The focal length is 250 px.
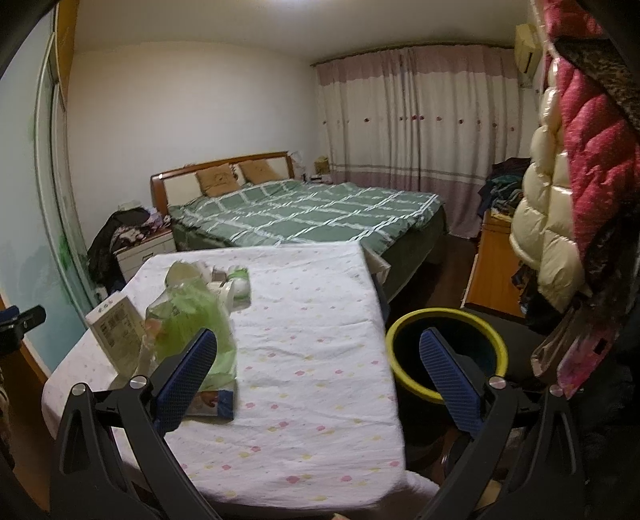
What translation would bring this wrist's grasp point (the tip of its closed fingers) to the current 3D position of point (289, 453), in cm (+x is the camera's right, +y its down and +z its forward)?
(-3.0, 15.7, 6.4)

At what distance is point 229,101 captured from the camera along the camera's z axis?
237.4cm

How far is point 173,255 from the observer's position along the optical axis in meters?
0.65

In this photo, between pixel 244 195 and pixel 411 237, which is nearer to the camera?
pixel 411 237

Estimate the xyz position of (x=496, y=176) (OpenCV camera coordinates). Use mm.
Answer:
(1727, -824, 1803)

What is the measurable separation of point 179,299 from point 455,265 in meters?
2.39

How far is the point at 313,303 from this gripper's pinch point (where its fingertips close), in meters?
0.31

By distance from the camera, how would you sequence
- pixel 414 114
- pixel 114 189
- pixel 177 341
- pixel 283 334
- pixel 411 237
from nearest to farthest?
pixel 177 341 → pixel 283 334 → pixel 411 237 → pixel 114 189 → pixel 414 114

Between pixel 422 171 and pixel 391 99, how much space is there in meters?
1.06

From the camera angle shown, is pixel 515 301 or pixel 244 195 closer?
pixel 515 301

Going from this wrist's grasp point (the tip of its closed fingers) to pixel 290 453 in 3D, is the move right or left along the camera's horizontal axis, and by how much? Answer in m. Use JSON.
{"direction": "left", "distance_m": 0.028}

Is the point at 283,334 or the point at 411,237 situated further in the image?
the point at 411,237

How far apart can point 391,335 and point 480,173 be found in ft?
9.27

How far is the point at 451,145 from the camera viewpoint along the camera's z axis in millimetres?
2394

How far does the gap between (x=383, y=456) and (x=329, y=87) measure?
402.5 centimetres

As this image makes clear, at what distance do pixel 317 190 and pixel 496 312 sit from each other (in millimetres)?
2201

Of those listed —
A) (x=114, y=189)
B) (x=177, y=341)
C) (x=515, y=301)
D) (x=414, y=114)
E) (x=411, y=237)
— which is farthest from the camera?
(x=414, y=114)

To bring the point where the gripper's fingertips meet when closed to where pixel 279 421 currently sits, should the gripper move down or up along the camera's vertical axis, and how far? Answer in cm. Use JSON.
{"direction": "down", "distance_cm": 14.1}

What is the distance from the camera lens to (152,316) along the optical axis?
0.875 ft

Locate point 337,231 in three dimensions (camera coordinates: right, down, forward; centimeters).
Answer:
(10.6, -16.2, 127.4)

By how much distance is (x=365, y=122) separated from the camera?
9.740ft

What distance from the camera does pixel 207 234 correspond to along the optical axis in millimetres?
1555

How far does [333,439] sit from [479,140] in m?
3.12

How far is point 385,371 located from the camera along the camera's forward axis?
28.9 cm

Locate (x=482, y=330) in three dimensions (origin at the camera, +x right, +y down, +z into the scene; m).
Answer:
(0.326, 0.135, 0.394)

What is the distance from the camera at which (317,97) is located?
328.9cm

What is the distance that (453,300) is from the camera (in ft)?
5.40
